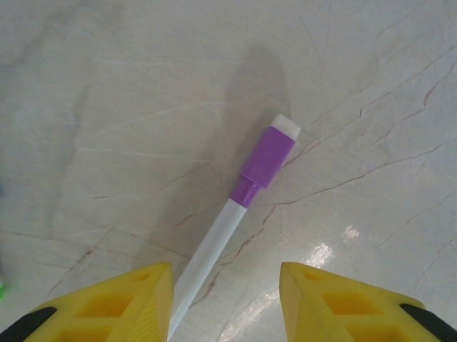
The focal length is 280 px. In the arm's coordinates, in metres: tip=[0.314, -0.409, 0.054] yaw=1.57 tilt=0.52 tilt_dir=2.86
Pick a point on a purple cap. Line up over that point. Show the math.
Purple cap: at (267, 157)
Where the gripper would land: (215, 255)
Gap right in the picture ≈ 0.021 m
Gap up in the picture ≈ 0.042 m
Picture right, in the arm's axes = (cos(yaw), sin(yaw)) = (cos(1.57), sin(1.57)) = (0.001, 1.000)
Picture up, in the arm's axes = (-sin(yaw), cos(yaw)) = (-1.000, 0.001)
Move = gap right × picture right + gap up × picture up = 0.021 × (0.001, 1.000) + 0.042 × (-1.000, 0.001) = (-0.042, 0.021) m
New position = tip + move = (0.314, -0.409) + (-0.042, 0.021) = (0.272, -0.388) m
Length of the move = √((-0.042)² + 0.021²) = 0.047 m
Lined up before moving (within 0.02 m)? 0.047 ≥ 0.02, so no
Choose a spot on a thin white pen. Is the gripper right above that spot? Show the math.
Thin white pen: at (211, 249)
Where the gripper would land: (215, 255)
Gap right in the picture ≈ -0.002 m
Gap up in the picture ≈ 0.002 m
Picture right, in the arm's axes = (cos(yaw), sin(yaw)) = (cos(1.57), sin(1.57)) = (0.001, 1.000)
Picture up, in the arm's axes = (-sin(yaw), cos(yaw)) = (-1.000, 0.001)
Move = gap right × picture right + gap up × picture up = -0.002 × (0.001, 1.000) + 0.002 × (-1.000, 0.001) = (-0.002, -0.002) m
New position = tip + move = (0.314, -0.409) + (-0.002, -0.002) = (0.312, -0.411) m
Length of the move = √((-0.002)² + (-0.002)²) = 0.003 m
Lined up (within 0.02 m)? 0.003 < 0.02, so yes
